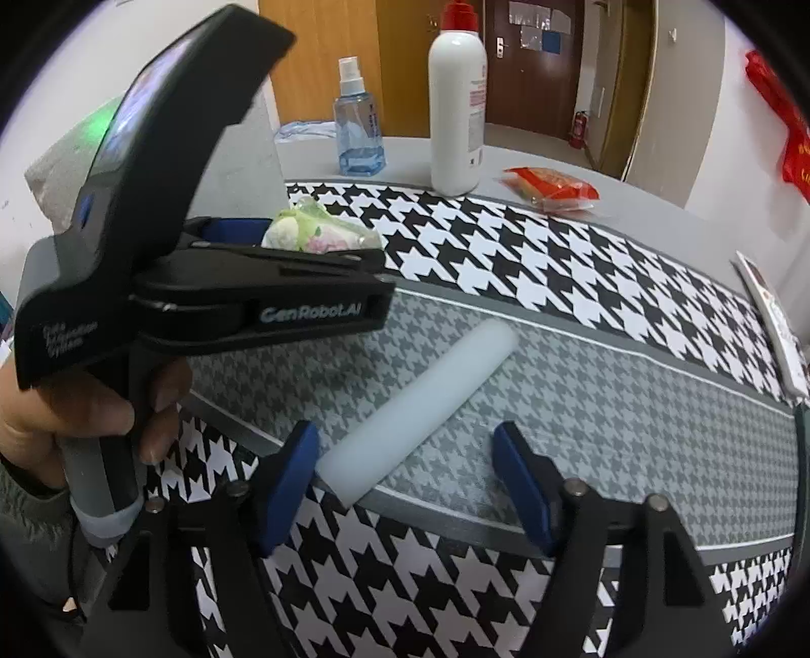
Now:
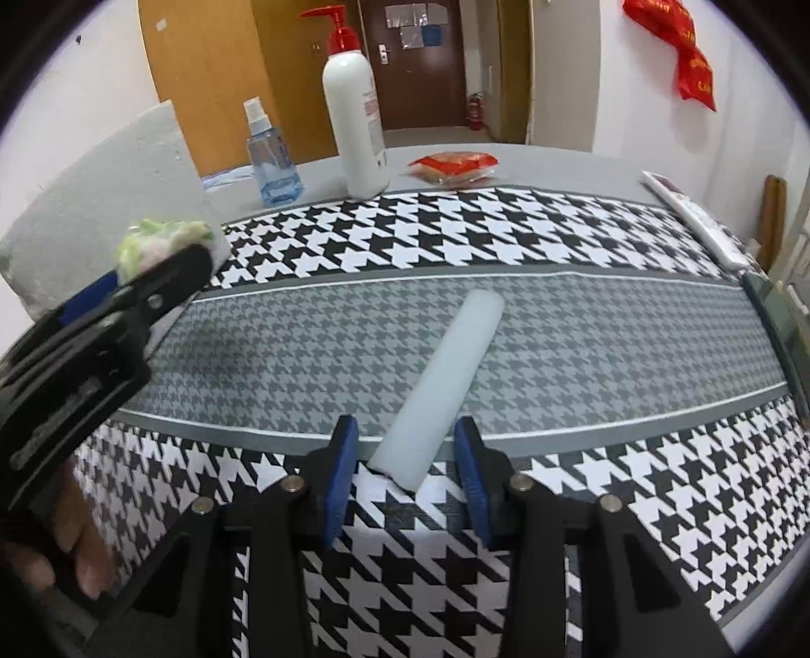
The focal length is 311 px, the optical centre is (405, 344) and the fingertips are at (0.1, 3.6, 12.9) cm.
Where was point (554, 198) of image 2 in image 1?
[647, 257]
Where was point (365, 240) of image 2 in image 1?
[435, 244]
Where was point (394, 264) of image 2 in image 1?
[458, 285]
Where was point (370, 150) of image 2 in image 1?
[465, 144]
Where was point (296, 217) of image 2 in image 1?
[369, 195]
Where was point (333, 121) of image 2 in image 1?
[431, 101]
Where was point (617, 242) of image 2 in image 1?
[697, 330]
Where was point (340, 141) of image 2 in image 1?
[435, 125]
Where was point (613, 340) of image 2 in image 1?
[661, 450]
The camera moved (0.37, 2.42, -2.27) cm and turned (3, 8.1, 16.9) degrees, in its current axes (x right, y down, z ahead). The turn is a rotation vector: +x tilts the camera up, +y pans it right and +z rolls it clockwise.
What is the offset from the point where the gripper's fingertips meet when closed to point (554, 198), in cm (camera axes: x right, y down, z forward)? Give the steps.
Match in image 1: (647, 257)
Lens distortion: too large to triangulate
Depth ≈ 24.6 cm
Right of the camera ≈ 14.1 cm
Down from the camera ≈ -13.8 cm
Offset = (right, down, depth) − fingertips = (14.1, -13.8, 24.6) − (0.1, 3.6, 12.9) = (14.0, -17.4, 11.7) cm
Would closing now pinch that exact spot? no
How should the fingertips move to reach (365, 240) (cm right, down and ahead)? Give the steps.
Match in image 1: (435, 244)
Lens distortion: too large to triangulate
Depth ≈ 22.7 cm
Right of the camera ≈ -3.0 cm
Down from the camera ≈ -8.0 cm
Offset = (right, down, depth) − fingertips = (-3.0, -8.0, 22.7) − (0.1, 3.6, 12.9) = (-3.1, -11.6, 9.8) cm
Would closing now pinch that exact spot? no
